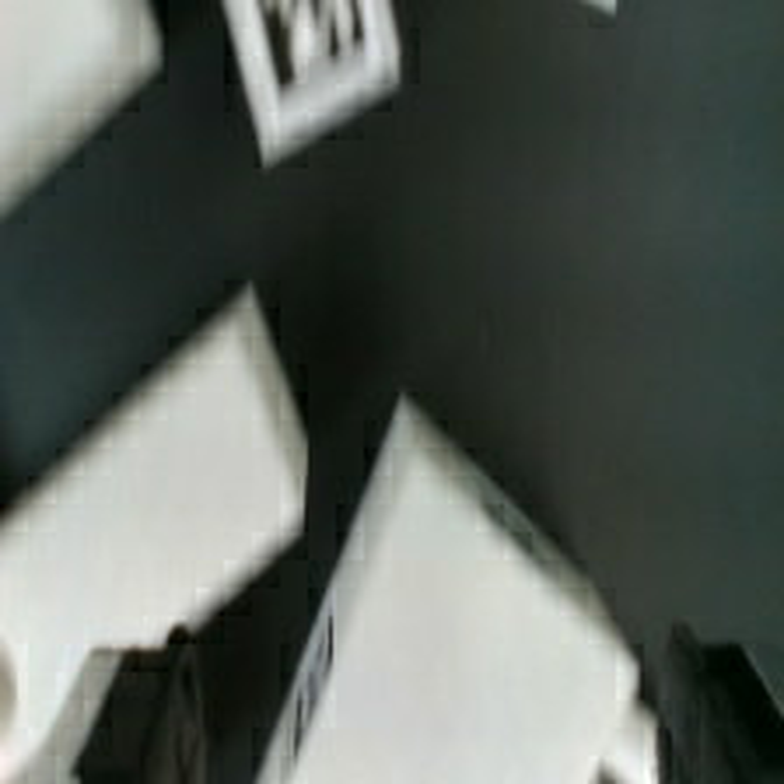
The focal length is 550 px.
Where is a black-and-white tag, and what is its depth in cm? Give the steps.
Pixel: (309, 68)
Edge pixels: (247, 82), (397, 45)
Span in pixels = sqrt((397 - 247)^2 + (82 - 45)^2) = 154 px
Physical span: about 3.0 cm
Distance from the camera = focal length * physical span / span in pixels = 550 * 3.0 / 154 = 10.7 cm
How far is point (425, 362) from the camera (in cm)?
15.4
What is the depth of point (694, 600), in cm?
17.5
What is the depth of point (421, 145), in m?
0.145
